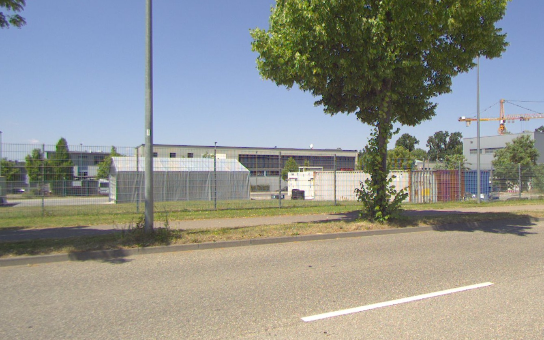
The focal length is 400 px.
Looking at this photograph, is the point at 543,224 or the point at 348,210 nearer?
the point at 543,224

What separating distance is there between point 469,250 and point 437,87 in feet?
17.9

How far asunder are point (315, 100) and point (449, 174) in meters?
17.2

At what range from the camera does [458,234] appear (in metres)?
8.64

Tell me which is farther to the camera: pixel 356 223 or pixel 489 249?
pixel 356 223

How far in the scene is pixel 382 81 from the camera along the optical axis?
1013 centimetres

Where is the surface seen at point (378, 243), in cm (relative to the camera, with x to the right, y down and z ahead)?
(214, 141, 779)

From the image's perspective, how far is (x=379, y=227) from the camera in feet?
30.2

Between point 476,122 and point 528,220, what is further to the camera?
point 476,122

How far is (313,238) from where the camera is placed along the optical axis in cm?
815

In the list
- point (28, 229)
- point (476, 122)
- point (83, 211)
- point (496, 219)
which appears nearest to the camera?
point (28, 229)

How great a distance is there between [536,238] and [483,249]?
2.22 metres

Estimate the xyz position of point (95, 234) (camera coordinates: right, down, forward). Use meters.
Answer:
(-3.36, 1.18, 8.16)

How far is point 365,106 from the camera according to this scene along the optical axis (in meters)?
11.6

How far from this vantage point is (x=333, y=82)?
35.5ft

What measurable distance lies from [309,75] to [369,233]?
373cm

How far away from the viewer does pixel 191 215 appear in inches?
471

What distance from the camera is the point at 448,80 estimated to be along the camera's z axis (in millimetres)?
11405

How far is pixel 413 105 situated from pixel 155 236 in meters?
7.65

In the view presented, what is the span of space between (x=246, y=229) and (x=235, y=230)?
0.89 feet

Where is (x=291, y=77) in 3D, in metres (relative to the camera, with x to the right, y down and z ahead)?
(0.50, -2.16, 9.68)

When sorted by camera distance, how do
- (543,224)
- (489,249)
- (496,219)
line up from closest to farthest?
(489,249)
(543,224)
(496,219)

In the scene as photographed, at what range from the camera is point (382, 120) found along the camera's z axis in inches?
397
